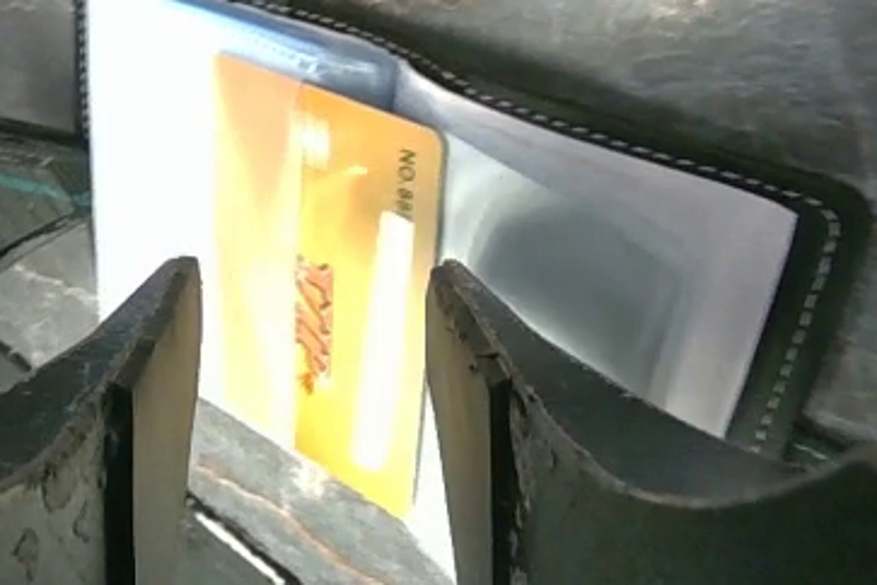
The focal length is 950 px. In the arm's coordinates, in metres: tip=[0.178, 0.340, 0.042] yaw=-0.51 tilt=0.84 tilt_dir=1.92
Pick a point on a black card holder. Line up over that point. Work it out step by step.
Black card holder: at (829, 211)
Where the gripper would land: (392, 238)
Offset right in the image ≈ 0.065 m
Offset up in the image ≈ 0.020 m
Image right, in the arm's axes = (cos(yaw), sin(yaw)) = (cos(-0.51), sin(-0.51)) = (0.873, -0.488)
Image up, in the arm's axes = (-sin(yaw), cos(yaw)) = (0.488, 0.873)
Move = offset right × image right + offset up × image up = 0.065 × (0.873, -0.488) + 0.020 × (0.488, 0.873) = (0.067, -0.014) m
Goal = tip + move = (0.178, 0.340) + (0.067, -0.014) = (0.245, 0.326) m
Length of the move = √(0.067² + (-0.014)²) = 0.068 m
Lined up before the move (within 0.02 m)? 0.068 ≥ 0.02, so no
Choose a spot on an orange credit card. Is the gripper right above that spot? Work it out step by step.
Orange credit card: at (324, 180)
Where the gripper would land: (392, 238)
Offset right in the image ≈ -0.014 m
Offset up in the image ≈ 0.007 m
Image right, in the arm's axes = (cos(yaw), sin(yaw)) = (cos(-0.51), sin(-0.51)) = (0.873, -0.488)
Image up, in the arm's axes = (-sin(yaw), cos(yaw)) = (0.488, 0.873)
Move = offset right × image right + offset up × image up = -0.014 × (0.873, -0.488) + 0.007 × (0.488, 0.873) = (-0.009, 0.013) m
Goal = tip + move = (0.178, 0.340) + (-0.009, 0.013) = (0.169, 0.353) m
Length of the move = √((-0.009)² + 0.013²) = 0.016 m
Lined up (within 0.02 m)? 0.016 < 0.02, so yes
